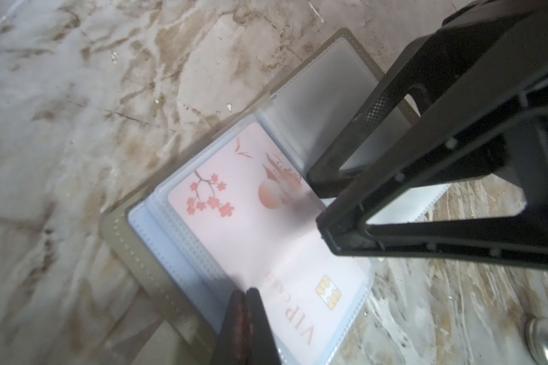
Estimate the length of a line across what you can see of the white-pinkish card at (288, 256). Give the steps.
Actual span ≈ 9.0 cm
Opposite edges: (209, 158), (341, 320)
Span in the image = √((341 − 209)² + (320 − 158)²) = 209 px
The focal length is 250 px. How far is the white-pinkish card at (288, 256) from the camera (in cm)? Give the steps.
Depth = focal length × actual span ÷ span in the image = 250 × 9.0 ÷ 209 = 10.8 cm
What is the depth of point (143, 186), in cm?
10.5
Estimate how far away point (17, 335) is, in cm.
7.8
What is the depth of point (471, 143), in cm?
6.4
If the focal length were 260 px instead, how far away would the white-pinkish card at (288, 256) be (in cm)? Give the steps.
Depth = focal length × actual span ÷ span in the image = 260 × 9.0 ÷ 209 = 11.2 cm
